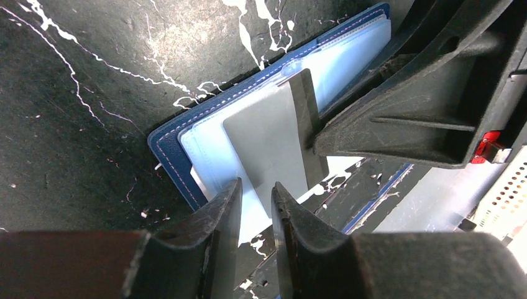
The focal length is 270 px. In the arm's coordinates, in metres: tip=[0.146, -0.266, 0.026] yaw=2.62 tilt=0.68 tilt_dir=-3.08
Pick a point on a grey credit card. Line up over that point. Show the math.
Grey credit card: pixel (271, 129)
Spot straight below the gripper: (249, 179)
Gap right in the picture ≈ 0.015 m
Gap up in the picture ≈ 0.028 m
Picture right, in the arm's axes = (cos(yaw), sin(yaw)) = (cos(2.62), sin(2.62)) = (-0.867, 0.498)
Picture up, in the arm's axes = (-sin(yaw), cos(yaw)) = (-0.498, -0.867)
Move = gap right * picture right + gap up * picture up = 0.015 * (-0.867, 0.498) + 0.028 * (-0.498, -0.867) = (-0.027, -0.017) m
Target = tip + move = (0.146, -0.266) + (-0.027, -0.017) = (0.119, -0.283) m
Length of the move = sqrt((-0.027)^2 + (-0.017)^2) = 0.032 m
Lined up already (within 0.02 m)? 0.032 >= 0.02, so no
